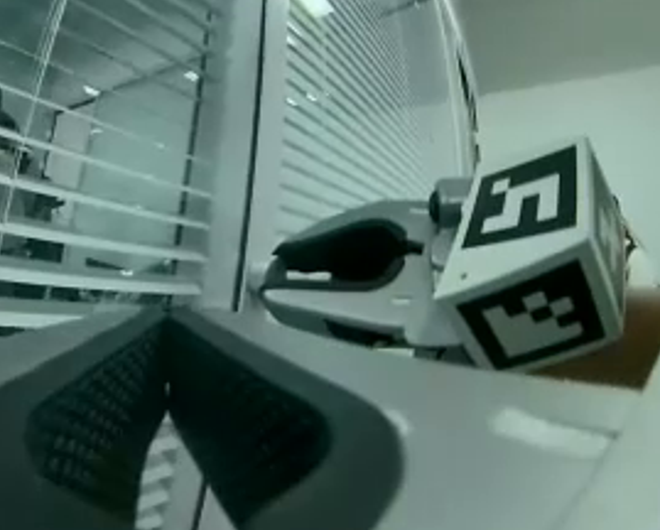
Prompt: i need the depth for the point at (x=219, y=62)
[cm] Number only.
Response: 25.3

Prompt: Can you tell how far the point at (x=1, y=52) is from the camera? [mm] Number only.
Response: 105

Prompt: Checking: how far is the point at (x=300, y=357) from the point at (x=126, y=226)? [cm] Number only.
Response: 16.1

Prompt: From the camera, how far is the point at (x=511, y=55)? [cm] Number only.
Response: 262.1

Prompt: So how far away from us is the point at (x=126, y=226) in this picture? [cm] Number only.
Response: 19.9

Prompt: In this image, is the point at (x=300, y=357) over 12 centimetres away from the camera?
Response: No

